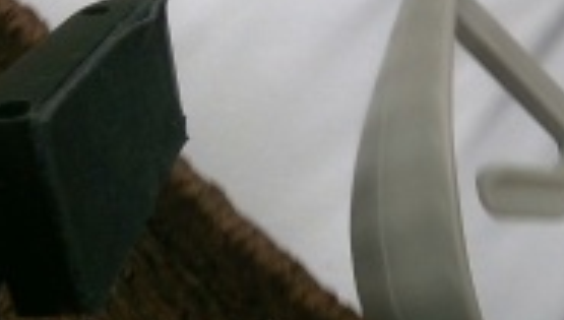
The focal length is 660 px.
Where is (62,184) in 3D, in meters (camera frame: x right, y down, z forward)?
(-0.024, 0.003, 0.079)

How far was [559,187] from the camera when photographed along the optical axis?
0.278m

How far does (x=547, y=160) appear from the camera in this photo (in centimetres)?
28.8

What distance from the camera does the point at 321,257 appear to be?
0.274m

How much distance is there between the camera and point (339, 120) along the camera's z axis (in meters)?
0.299

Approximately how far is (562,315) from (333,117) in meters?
0.128

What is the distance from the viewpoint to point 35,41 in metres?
0.184

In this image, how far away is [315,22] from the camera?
1.053ft

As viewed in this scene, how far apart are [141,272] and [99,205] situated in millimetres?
190

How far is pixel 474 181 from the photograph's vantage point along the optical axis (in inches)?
11.15

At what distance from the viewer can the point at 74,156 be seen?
8.1cm

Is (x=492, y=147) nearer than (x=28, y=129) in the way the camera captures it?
No

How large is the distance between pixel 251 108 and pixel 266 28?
0.044 metres

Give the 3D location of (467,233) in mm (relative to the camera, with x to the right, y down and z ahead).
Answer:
(79, 31, 276)

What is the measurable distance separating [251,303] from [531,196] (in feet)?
0.427

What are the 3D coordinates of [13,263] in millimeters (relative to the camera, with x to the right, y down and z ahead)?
(-31, 12, 83)

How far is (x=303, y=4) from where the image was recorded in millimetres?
326

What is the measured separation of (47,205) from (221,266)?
0.146m

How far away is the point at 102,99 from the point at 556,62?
0.900ft
